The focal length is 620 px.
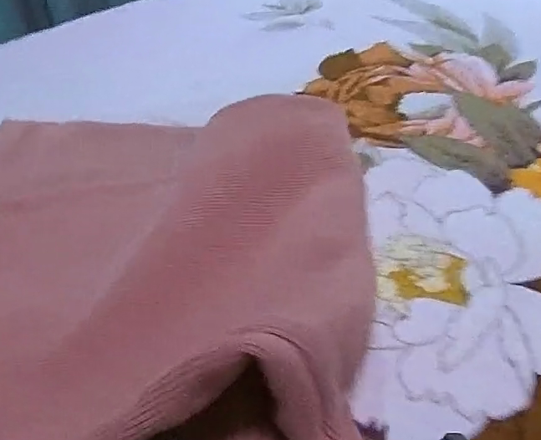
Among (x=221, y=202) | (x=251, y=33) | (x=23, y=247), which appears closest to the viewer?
(x=221, y=202)

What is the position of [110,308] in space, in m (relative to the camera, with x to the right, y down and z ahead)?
(-0.049, 0.026, 0.185)

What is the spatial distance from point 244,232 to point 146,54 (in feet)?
0.873

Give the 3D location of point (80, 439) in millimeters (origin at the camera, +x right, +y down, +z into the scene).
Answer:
(-49, 55, 147)

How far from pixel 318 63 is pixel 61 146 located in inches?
6.37

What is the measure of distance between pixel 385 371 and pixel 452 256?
6.4 cm

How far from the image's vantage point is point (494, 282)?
8.73 inches

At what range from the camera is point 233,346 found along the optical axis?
145 millimetres

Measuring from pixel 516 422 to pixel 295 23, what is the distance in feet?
1.069

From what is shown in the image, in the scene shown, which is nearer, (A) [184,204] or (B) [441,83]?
(A) [184,204]

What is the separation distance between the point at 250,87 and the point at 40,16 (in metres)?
1.105

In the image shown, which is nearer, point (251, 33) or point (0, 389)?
point (0, 389)

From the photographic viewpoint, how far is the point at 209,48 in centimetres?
41.5

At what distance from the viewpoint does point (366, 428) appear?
0.178 metres

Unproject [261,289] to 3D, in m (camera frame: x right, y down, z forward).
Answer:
(-0.003, 0.020, 0.182)

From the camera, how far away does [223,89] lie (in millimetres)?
364

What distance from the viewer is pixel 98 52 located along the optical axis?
0.446 metres

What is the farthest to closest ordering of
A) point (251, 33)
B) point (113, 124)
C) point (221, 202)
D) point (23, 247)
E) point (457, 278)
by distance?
1. point (251, 33)
2. point (113, 124)
3. point (23, 247)
4. point (457, 278)
5. point (221, 202)

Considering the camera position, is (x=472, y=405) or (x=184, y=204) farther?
(x=184, y=204)

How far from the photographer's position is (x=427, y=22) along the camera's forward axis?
409 mm

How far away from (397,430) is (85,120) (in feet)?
0.833

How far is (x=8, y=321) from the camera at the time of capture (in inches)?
8.40

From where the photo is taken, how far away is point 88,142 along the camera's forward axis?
326 millimetres
